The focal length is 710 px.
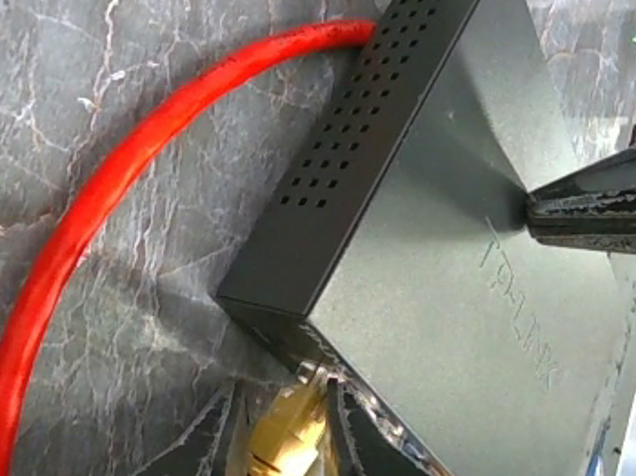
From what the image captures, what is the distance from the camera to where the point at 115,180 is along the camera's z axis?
117mm

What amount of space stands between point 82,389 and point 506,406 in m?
0.125

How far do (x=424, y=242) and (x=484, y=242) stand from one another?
2.8 centimetres

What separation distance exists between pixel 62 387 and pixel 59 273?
21 mm

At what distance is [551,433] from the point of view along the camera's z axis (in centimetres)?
23.0

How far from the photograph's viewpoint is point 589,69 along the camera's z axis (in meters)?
0.327

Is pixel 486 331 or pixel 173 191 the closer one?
pixel 173 191

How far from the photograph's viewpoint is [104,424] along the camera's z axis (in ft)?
0.409

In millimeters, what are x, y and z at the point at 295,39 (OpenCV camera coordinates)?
(-5, -41, 151)

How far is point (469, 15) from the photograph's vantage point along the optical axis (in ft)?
0.523

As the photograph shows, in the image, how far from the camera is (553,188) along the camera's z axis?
188 millimetres

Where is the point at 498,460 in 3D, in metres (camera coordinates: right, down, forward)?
(0.052, 0.063, 0.200)

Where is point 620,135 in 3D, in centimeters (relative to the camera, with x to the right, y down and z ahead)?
(15.5, -5.2, 37.7)

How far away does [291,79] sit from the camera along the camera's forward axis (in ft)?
0.524

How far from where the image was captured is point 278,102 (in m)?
0.157

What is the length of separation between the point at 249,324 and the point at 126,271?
0.032 metres

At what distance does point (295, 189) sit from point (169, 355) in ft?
0.142

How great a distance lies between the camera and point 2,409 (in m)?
0.104

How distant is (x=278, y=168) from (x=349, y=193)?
0.024 metres

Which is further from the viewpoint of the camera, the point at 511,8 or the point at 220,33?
the point at 511,8

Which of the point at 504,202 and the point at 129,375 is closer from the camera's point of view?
the point at 129,375

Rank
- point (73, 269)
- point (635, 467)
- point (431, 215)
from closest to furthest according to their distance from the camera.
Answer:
1. point (73, 269)
2. point (431, 215)
3. point (635, 467)

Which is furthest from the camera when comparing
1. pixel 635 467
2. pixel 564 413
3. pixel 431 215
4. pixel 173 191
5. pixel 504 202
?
pixel 635 467
